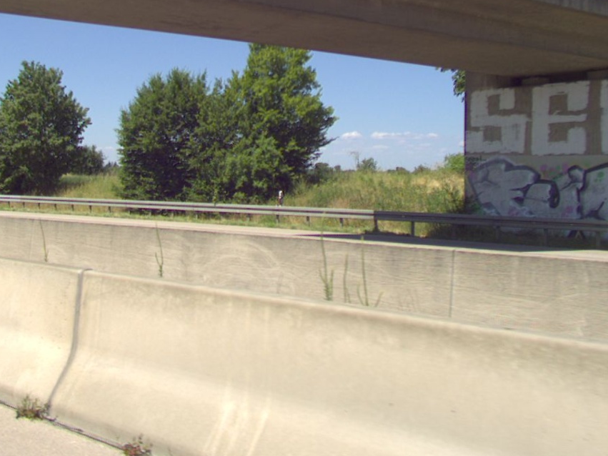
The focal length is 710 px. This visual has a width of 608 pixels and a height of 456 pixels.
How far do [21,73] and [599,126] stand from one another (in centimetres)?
3370

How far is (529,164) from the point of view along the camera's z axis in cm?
2487

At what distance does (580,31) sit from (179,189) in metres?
19.2

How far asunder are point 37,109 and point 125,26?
91.1ft

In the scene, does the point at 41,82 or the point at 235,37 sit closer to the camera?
the point at 235,37

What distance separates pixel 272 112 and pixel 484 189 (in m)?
10.9

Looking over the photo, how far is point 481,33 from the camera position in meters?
19.4

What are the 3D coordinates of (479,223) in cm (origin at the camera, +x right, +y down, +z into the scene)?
(516, -18, 2254)

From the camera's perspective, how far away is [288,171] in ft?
106

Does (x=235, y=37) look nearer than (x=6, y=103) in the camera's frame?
Yes

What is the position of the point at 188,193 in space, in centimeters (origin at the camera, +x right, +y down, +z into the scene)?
(-560, -160, 3390)

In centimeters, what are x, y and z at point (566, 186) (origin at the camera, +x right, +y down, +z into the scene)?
(826, -135, 2431)

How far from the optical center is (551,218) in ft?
80.7

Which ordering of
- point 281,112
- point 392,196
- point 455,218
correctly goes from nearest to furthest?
point 455,218
point 392,196
point 281,112

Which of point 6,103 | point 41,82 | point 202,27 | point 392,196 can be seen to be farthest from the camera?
point 6,103

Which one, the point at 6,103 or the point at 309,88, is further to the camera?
the point at 6,103

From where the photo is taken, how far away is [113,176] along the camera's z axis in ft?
138

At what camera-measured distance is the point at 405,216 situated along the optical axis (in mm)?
23834

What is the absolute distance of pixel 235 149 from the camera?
115 ft

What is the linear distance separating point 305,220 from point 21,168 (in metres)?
22.0

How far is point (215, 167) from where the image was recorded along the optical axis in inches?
1296

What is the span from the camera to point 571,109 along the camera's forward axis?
24.0m

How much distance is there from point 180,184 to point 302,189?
6.08 metres
